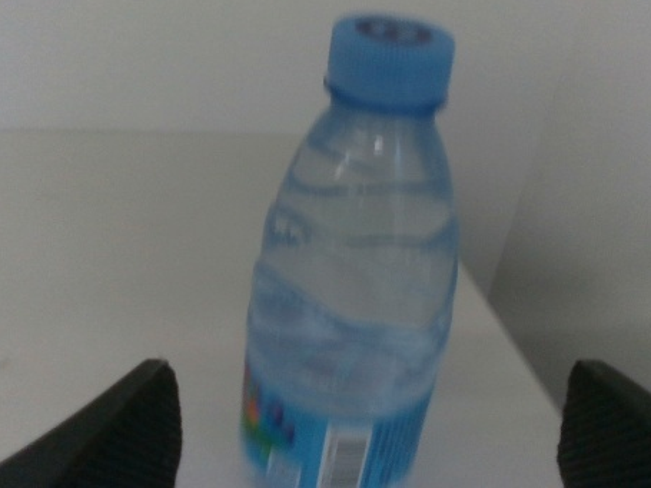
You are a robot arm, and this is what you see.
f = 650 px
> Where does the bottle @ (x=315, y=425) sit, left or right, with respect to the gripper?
left
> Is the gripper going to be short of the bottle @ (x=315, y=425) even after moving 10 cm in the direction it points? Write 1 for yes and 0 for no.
0
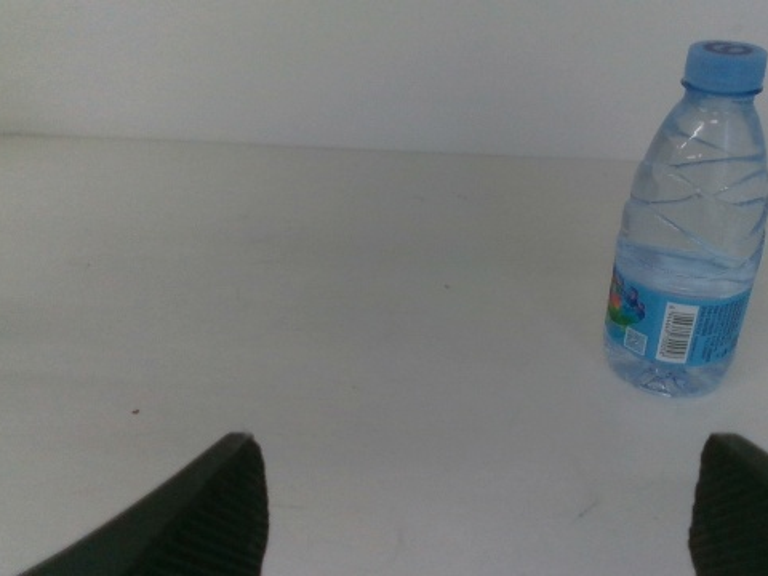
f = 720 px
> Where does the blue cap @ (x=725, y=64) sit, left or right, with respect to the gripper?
right
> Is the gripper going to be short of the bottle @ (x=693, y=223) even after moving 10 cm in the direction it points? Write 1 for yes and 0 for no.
1
